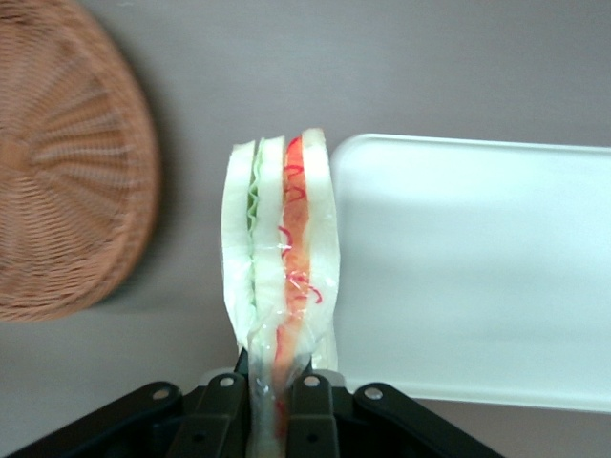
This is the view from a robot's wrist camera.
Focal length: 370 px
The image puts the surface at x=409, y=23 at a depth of 30 cm.
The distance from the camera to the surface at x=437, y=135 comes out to 32 cm.
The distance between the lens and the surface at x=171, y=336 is 39 cm.
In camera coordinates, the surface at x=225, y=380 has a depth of 12 cm.
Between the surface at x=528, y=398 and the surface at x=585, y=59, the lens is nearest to the surface at x=585, y=59.
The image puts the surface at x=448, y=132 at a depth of 32 cm.
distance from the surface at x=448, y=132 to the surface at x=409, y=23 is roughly 10 cm
